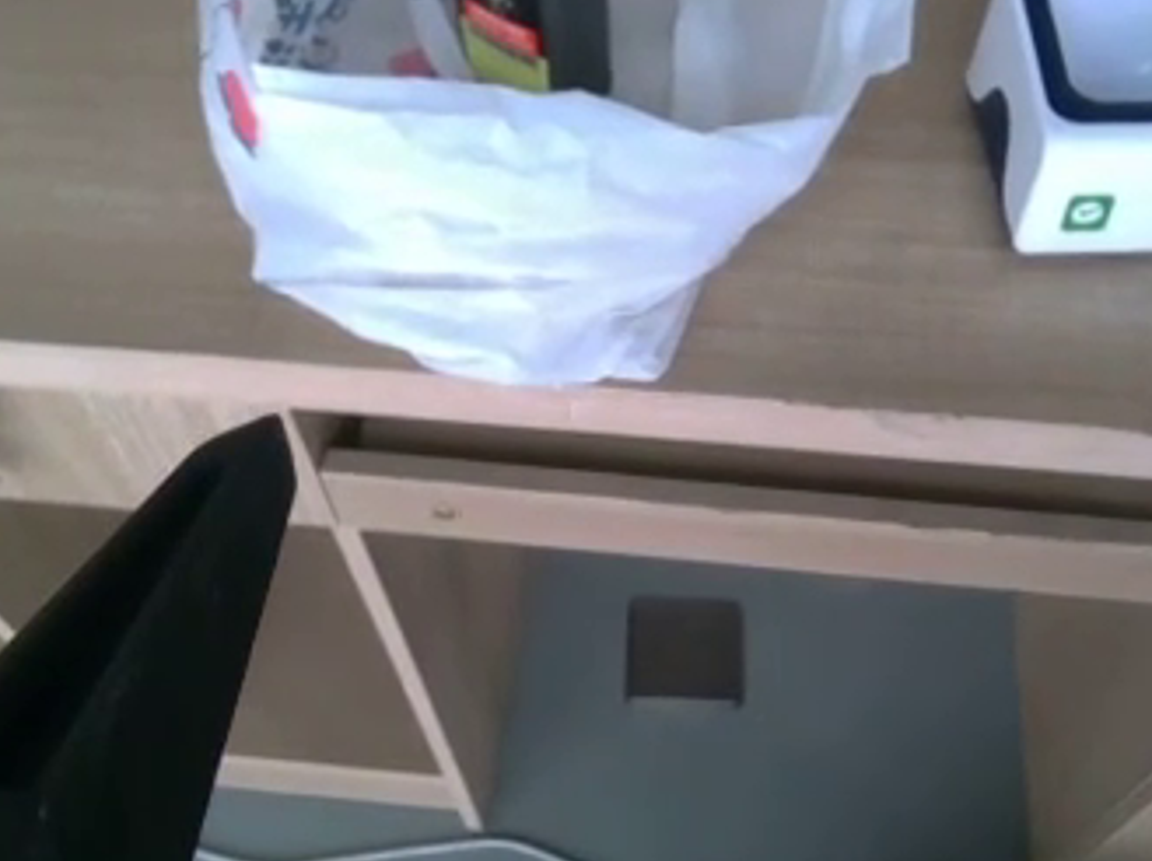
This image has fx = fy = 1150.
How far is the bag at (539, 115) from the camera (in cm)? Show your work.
Physical size ≈ 21.8 cm
Edges: (208, 115), (845, 115)
Size in the image = 845 − 208 = 637 px
Depth = focal length × physical size ÷ size in the image = 1150 × 21.8 ÷ 637 = 39.4 cm
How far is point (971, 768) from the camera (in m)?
1.07
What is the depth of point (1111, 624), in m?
0.86
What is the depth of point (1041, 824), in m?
0.98
